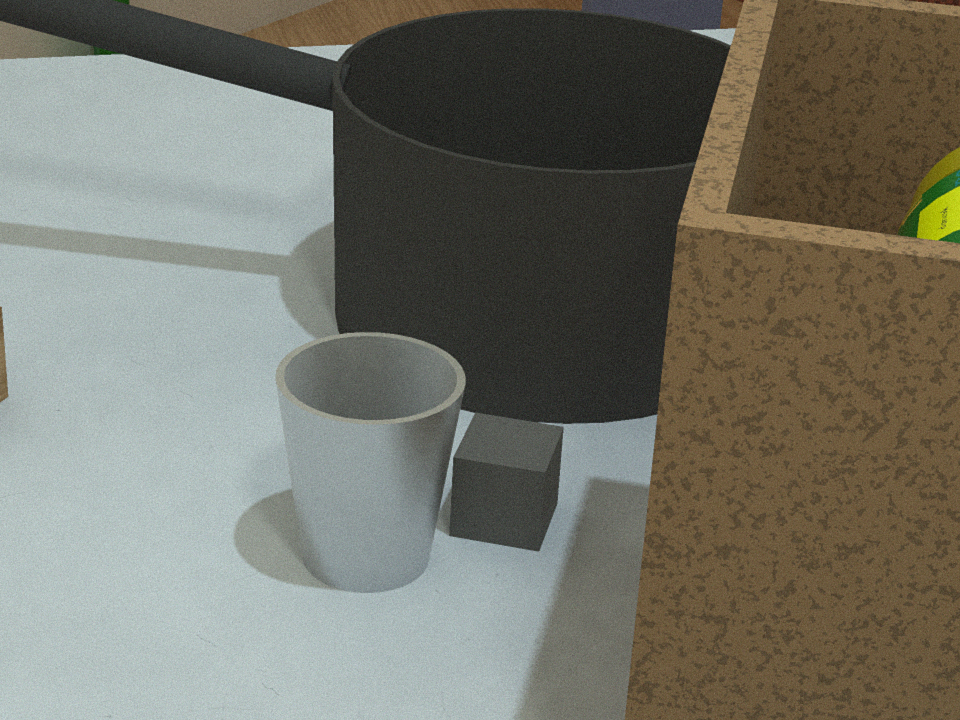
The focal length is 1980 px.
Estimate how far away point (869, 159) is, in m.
0.66
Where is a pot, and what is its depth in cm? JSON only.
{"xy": [474, 230], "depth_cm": 79.3}
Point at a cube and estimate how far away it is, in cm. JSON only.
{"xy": [505, 481], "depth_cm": 73.4}
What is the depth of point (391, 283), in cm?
83.0
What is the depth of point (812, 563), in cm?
51.4
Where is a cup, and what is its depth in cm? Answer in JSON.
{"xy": [368, 465], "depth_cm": 68.1}
